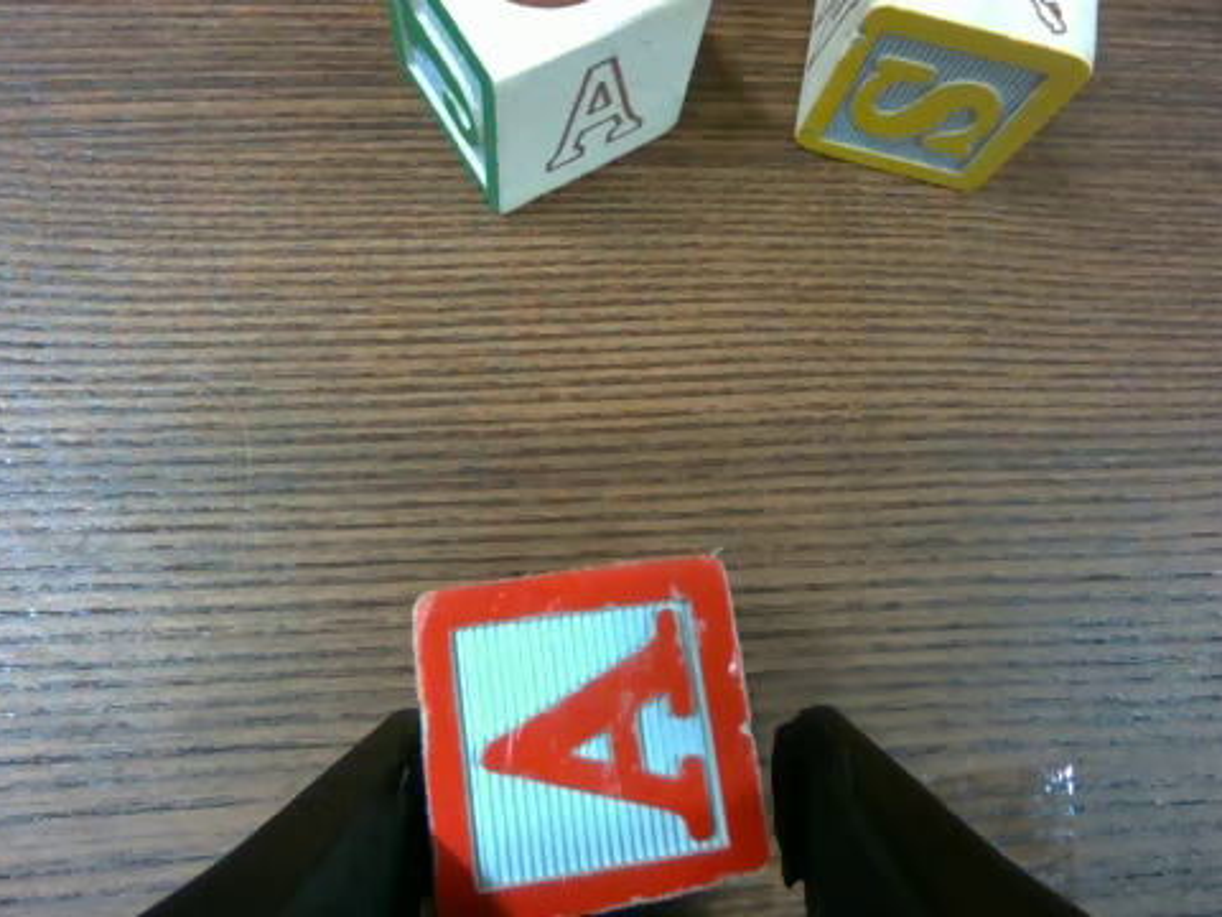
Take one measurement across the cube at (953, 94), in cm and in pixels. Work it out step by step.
Real size ≈ 3.5 cm
Edge pixels: (803, 94), (1075, 94)
Size in the image = 1075 - 803 = 272 px
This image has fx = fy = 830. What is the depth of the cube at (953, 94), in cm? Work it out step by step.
Depth = focal length · real size / size in the image = 830 · 3.5 / 272 = 10.7 cm
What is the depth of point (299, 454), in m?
0.106
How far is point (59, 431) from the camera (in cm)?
10.3
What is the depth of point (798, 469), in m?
0.114
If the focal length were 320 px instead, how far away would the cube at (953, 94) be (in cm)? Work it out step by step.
Depth = focal length · real size / size in the image = 320 · 3.5 / 272 = 4.1 cm
